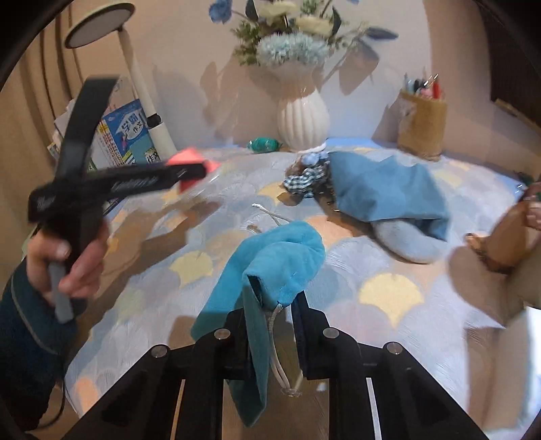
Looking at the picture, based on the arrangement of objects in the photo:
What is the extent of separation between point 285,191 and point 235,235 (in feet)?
0.30

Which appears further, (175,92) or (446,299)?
(175,92)

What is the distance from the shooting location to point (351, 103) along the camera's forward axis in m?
0.33

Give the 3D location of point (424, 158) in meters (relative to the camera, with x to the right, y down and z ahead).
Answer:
(0.264, -0.140, 0.271)

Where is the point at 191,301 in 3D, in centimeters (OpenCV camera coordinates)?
(-7.5, 5.7, 17.8)

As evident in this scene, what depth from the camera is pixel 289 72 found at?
0.24 metres

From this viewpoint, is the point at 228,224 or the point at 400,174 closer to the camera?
the point at 400,174

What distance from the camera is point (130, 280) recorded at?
21.0 centimetres

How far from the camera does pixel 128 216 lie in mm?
316

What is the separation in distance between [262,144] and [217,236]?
0.671ft

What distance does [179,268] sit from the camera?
209mm

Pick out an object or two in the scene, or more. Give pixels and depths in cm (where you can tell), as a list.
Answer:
- teal drawstring pouch (271, 267)
- white lamp post (149, 112): 36.2 cm
- tan bag (500, 237)

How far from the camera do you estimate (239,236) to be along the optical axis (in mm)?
225

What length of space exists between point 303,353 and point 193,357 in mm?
41

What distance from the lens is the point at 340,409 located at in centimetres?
4.1

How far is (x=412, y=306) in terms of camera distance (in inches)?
5.27

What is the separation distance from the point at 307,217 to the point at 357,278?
9.0 centimetres

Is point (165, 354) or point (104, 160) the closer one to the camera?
point (165, 354)
